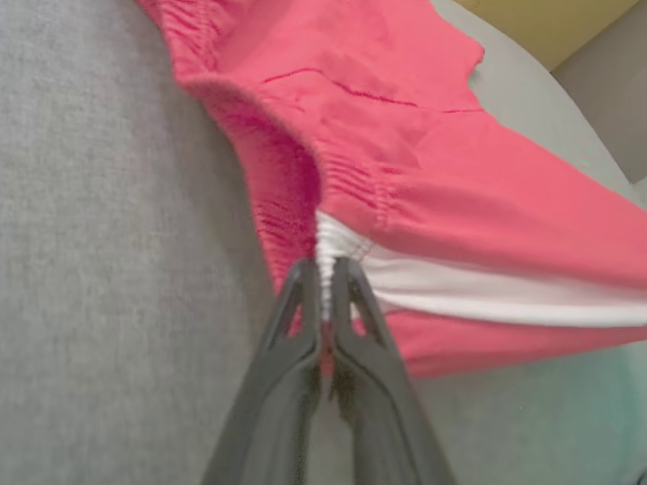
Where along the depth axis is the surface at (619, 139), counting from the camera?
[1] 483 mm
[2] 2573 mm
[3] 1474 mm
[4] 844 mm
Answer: 4
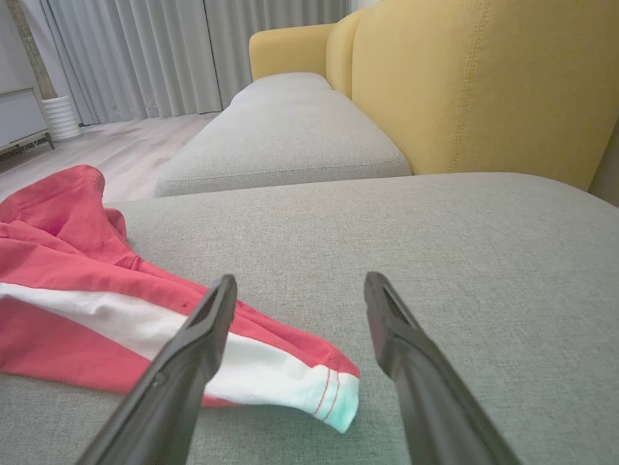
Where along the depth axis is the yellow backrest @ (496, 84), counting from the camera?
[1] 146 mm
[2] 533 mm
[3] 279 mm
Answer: 2
